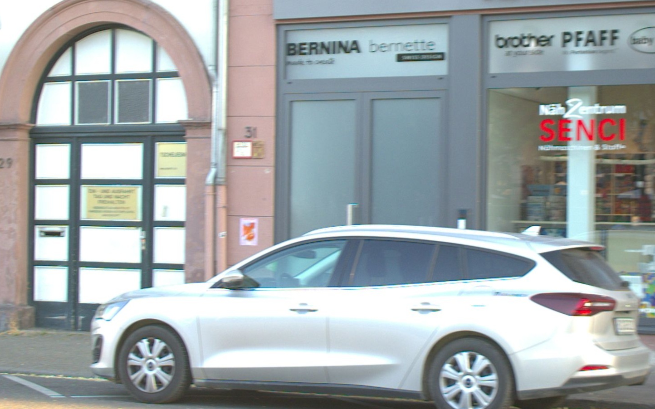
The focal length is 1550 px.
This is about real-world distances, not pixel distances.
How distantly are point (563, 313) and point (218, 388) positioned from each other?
114 inches

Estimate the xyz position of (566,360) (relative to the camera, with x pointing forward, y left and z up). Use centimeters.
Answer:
(1117, -172, -112)

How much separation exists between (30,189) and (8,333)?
1.74 metres

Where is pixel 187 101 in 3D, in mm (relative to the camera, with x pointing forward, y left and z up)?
(18051, 1628, 1189)

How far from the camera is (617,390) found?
1122 centimetres

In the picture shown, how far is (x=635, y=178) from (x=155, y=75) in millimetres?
5904

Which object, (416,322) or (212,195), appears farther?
(212,195)

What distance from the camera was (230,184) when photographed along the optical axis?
56.9 feet

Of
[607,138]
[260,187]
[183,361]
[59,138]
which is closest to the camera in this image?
[183,361]

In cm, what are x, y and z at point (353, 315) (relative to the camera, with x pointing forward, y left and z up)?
(1179, -20, -84)

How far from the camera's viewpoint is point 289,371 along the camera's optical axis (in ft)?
39.4

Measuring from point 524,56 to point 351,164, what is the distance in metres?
2.21

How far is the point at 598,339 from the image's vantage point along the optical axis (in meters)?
11.1

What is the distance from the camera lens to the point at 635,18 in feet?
50.8

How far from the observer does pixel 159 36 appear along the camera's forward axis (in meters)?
17.8

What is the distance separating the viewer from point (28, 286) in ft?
61.3

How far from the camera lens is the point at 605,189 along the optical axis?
61.3ft

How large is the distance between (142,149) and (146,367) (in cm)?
606

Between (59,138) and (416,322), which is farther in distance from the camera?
(59,138)

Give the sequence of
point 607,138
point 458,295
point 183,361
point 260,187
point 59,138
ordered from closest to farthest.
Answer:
1. point 458,295
2. point 183,361
3. point 607,138
4. point 260,187
5. point 59,138

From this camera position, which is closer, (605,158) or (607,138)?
(607,138)

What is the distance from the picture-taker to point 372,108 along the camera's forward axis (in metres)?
16.8

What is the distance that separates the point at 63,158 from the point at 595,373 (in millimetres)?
9362
